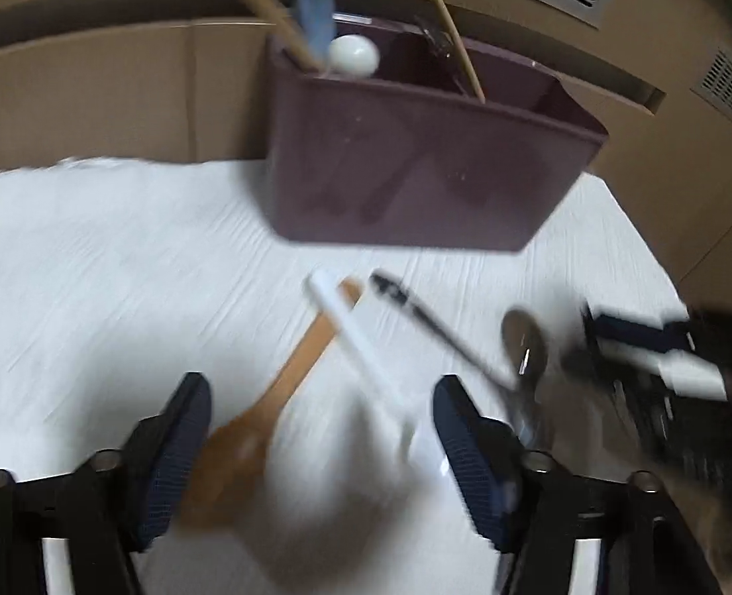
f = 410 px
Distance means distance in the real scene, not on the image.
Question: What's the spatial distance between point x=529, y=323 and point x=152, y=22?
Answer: About 10.8 inches.

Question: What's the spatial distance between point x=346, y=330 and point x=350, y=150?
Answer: About 3.2 inches.

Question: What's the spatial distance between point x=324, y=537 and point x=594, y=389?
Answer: About 6.4 inches.

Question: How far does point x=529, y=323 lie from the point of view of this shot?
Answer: About 8.5 inches.

